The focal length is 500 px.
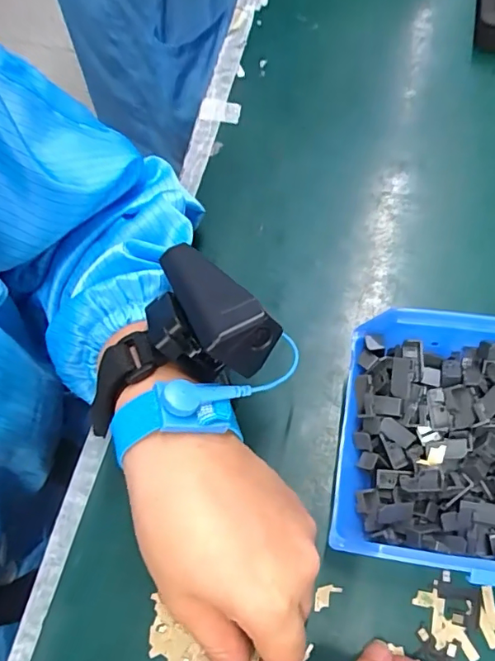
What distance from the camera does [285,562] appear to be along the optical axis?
0.191 m

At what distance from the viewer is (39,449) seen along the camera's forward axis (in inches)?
11.94

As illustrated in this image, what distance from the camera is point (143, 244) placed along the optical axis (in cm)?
26.1

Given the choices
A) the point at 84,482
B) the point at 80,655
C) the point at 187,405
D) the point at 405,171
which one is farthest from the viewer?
the point at 405,171

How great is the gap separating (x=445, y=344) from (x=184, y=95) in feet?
1.620

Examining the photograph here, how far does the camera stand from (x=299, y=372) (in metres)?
0.312

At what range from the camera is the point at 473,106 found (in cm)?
38.5

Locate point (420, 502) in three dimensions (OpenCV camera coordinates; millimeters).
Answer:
(93, 94, 247)

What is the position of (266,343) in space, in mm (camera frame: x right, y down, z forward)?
(9, 8, 217)

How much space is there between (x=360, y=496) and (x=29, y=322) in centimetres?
21.9

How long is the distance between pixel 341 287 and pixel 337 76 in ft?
0.637

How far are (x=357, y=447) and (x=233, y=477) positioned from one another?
0.253ft

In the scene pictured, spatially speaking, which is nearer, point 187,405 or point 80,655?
point 187,405

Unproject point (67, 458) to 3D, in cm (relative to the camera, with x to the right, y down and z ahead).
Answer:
(-14.3, 10.9, 41.1)

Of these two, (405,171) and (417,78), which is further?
(417,78)

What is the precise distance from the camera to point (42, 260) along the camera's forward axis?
11.72 inches

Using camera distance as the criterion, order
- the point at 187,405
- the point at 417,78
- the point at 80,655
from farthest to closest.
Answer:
the point at 417,78 → the point at 80,655 → the point at 187,405

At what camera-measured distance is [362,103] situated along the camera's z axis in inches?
15.92

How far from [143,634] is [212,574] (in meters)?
0.104

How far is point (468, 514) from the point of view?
9.26 inches

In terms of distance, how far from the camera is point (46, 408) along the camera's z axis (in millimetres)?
300

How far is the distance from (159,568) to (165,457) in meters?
0.045
